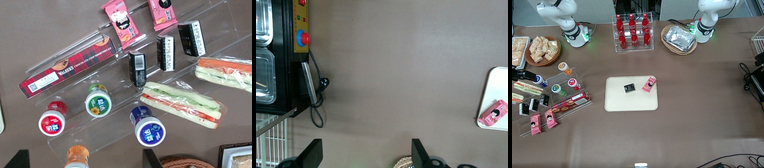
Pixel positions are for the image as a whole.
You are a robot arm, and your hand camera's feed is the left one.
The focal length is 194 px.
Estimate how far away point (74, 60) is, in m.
0.44
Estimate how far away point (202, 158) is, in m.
0.65
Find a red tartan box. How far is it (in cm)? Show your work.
Location: (69, 66)
Endpoints: (21, 90), (113, 44)
Size in pixels = √((113 − 21)² + (90 − 44)²) = 103 px
Actual size ≈ 23.8 cm
Depth = focal length × actual size / size in pixels = 194 × 23.8 / 103 = 44.8 cm
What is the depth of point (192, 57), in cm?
48.4
